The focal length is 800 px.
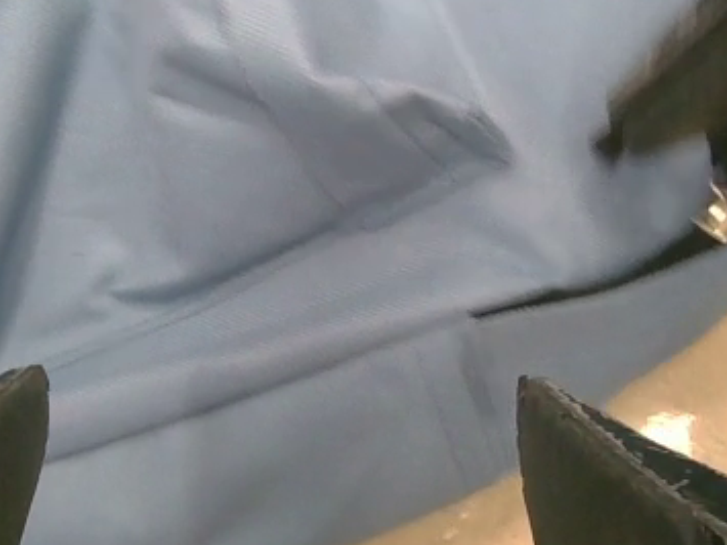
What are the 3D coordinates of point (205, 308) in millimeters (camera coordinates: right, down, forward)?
(-44, 10, 220)

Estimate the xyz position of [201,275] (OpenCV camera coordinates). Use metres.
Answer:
(-0.045, 0.001, 0.217)

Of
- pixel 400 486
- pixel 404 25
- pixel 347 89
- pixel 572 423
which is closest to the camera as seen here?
pixel 572 423

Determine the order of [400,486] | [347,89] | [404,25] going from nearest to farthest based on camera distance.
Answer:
1. [347,89]
2. [404,25]
3. [400,486]

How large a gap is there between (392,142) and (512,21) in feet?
0.192

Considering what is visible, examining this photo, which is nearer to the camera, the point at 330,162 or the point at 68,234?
the point at 330,162

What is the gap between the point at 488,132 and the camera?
18.9 centimetres

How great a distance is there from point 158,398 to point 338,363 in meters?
0.050

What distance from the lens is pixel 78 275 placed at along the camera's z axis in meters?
0.228

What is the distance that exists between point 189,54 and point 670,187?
12.3cm

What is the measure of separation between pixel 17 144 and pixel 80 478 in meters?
0.093

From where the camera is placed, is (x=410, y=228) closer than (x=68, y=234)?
Yes

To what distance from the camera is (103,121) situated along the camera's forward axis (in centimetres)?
21.8

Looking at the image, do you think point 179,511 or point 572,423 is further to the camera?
point 179,511

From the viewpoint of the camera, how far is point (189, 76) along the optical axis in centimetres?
18.6

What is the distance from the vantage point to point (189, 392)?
0.212 metres

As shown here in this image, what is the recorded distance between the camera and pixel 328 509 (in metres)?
0.220

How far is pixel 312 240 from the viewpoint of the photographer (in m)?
0.210

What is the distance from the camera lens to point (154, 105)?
0.642 ft

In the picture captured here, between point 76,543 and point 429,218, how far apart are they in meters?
0.132

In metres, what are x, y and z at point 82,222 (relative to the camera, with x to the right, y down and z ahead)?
(-0.081, -0.015, 0.226)

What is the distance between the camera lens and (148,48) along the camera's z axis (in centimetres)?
19.0

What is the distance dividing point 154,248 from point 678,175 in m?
0.140
